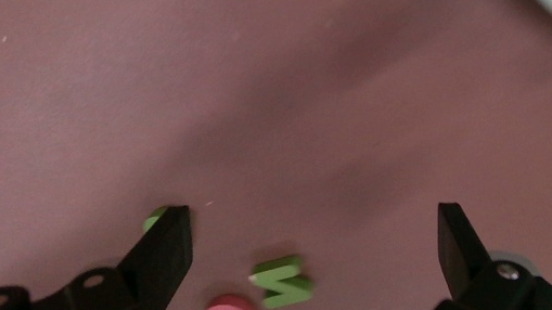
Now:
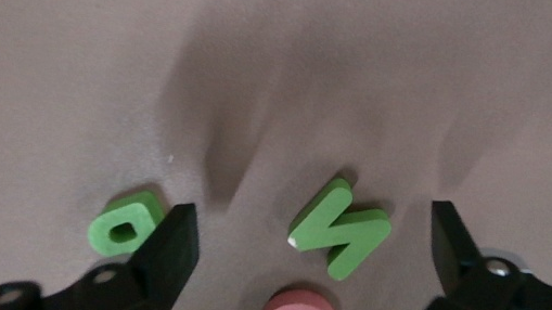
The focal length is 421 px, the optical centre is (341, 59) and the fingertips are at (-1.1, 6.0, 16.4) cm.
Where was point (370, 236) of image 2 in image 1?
[296, 295]
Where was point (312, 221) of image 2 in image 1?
[269, 273]
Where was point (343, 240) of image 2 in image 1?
[280, 290]
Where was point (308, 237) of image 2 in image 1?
[263, 280]
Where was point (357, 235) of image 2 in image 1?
[289, 292]
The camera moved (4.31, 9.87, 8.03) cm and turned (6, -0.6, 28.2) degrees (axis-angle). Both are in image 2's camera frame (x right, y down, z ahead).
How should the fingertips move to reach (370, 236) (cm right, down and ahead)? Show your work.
Same point in image 1: (296, 295)
Lens distortion: small
Without the rotation = (296, 295) rotated by (-6, 0.6, -28.2) degrees = (433, 347)
Parallax in y = 347 − 236 = 111 px
Pixels from centre = 347 − 59 = 288 px
Depth = (focal length × move down − pixels from centre × move ahead) ÷ parallax = (421 × 9.87 − 288 × 8.03) ÷ 111 = (4155.27 − 2312.64) ÷ 111 = 1842.63 ÷ 111 = 16.6 cm
Right of the camera = (x − centre x) × depth ÷ focal length = (370 − 341) × 16.6 ÷ 421 = 1.1 cm
Down from the camera = (y − centre y) × depth ÷ focal length = (236 − 59) × 16.6 ÷ 421 = 7.0 cm
Offset = (right, down, depth) − fingertips = (1.1, 7.0, 16.6) − (-1.1, 6.0, 16.4) = (2.2, 1.0, 0.2) cm
Between the fingers? maybe
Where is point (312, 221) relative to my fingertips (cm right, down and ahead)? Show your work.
Same point in image 1: (269, 273)
Lens distortion: small
Without the rotation = (269, 273) rotated by (-6, 0.6, -28.2) degrees = (397, 339)
Parallax in y = 339 − 221 = 118 px
Pixels from centre = 339 − 59 = 280 px
Depth = (focal length × move down − pixels from centre × move ahead) ÷ parallax = (421 × 9.87 − 280 × 8.03) ÷ 118 = (4155.27 − 2248.4) ÷ 118 = 1906.87 ÷ 118 = 16.2 cm
Right of the camera = (x − centre x) × depth ÷ focal length = (312 − 341) × 16.2 ÷ 421 = -1.1 cm
Down from the camera = (y − centre y) × depth ÷ focal length = (221 − 59) × 16.2 ÷ 421 = 6.2 cm
Offset = (right, down, depth) − fingertips = (-1.1, 6.2, 16.2) − (-1.1, 6.0, 16.4) = (0.0, 0.2, -0.2) cm
Between the fingers? yes
